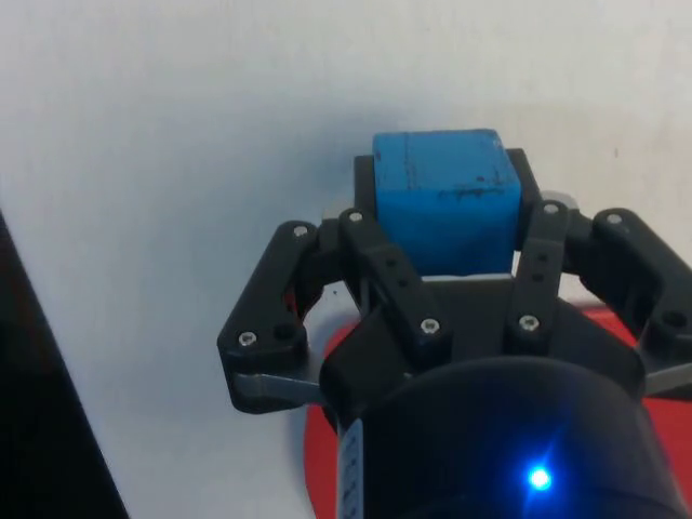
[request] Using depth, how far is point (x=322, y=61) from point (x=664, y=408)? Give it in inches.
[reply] 12.1 inches.
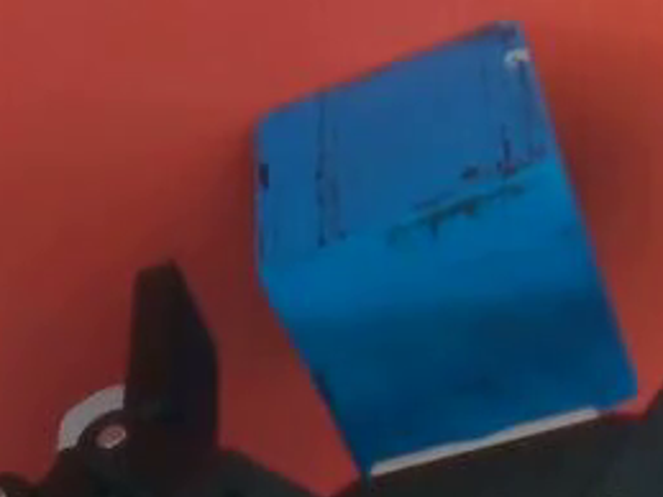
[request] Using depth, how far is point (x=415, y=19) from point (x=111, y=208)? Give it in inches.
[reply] 2.5 inches.
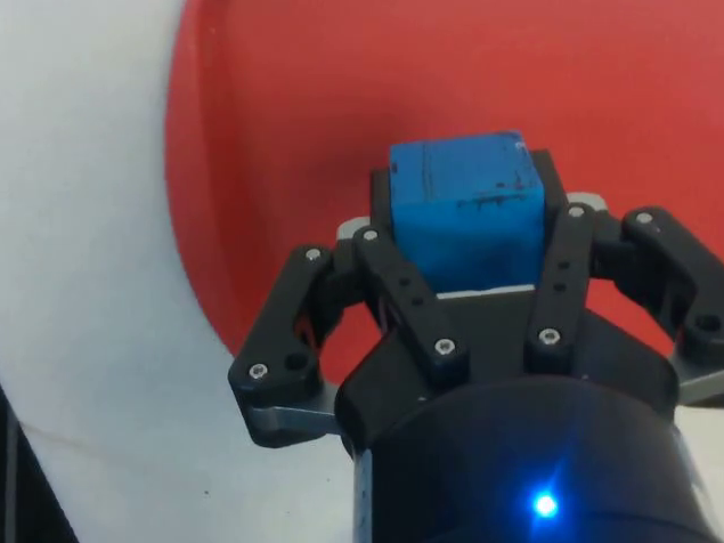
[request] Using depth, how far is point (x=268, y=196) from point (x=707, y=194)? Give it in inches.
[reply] 8.8 inches.
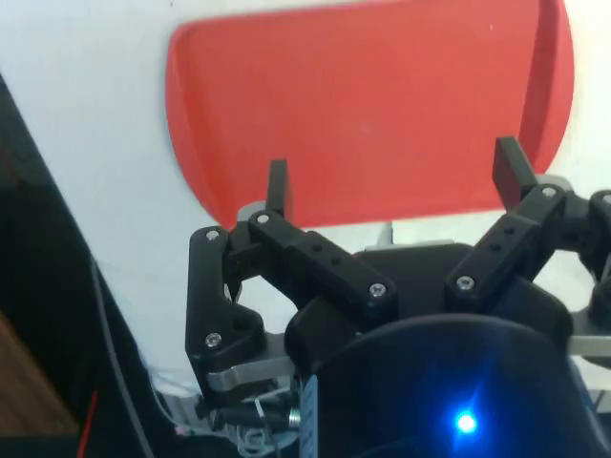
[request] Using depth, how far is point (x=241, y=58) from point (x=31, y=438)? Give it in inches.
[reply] 48.4 inches.
